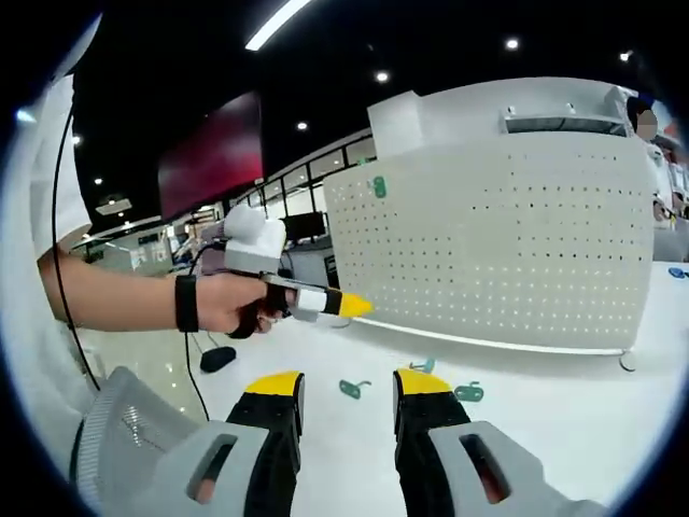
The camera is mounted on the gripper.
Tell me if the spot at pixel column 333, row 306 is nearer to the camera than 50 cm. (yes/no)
yes
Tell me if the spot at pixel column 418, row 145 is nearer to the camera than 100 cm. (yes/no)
no
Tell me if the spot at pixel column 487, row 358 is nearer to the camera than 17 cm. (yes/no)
no
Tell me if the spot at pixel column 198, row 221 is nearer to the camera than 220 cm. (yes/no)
no
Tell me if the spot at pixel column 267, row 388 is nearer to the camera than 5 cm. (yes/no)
no
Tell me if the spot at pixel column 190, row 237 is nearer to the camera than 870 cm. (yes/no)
yes
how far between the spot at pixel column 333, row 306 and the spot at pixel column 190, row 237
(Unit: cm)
Around 507.8 cm, point to point.
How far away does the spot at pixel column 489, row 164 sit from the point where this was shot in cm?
About 28.5 cm from the camera.
